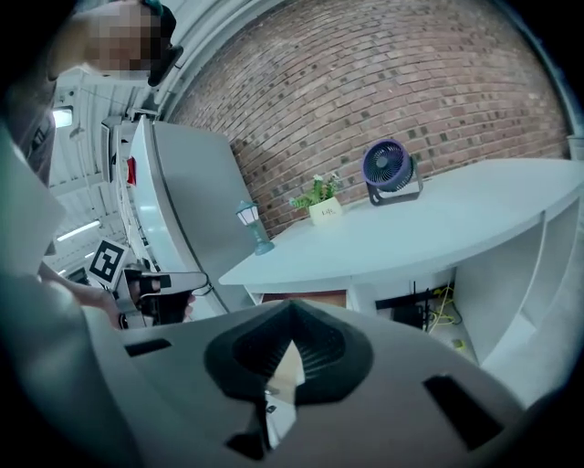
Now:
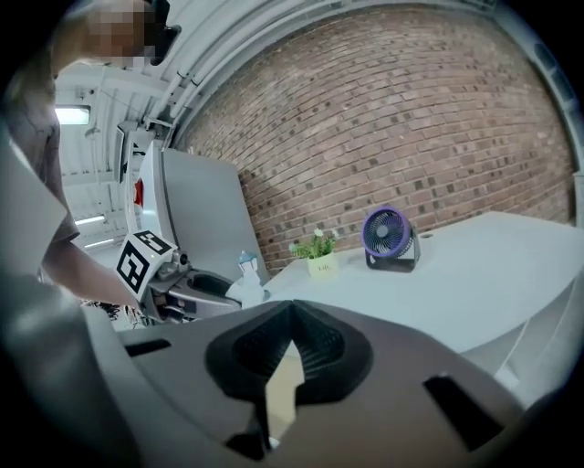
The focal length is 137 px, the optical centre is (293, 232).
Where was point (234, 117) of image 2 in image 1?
[221, 92]
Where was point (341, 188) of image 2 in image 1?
[336, 142]
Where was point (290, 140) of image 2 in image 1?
[280, 103]
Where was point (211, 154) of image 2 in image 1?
[200, 129]
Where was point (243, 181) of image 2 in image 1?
[235, 151]
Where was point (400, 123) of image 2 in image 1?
[387, 79]
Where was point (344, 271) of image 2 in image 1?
[348, 214]
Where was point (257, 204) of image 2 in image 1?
[252, 171]
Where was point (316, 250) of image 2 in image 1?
[317, 196]
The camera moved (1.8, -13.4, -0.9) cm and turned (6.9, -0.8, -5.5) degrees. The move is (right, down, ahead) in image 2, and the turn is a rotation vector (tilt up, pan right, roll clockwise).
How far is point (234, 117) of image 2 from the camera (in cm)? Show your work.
In image 1: (221, 92)
Lens distortion: too large to triangulate
Estimated depth ~ 86.4 cm
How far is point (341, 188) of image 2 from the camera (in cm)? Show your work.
In image 1: (336, 142)
Lens distortion: too large to triangulate
Estimated depth ~ 67.6 cm
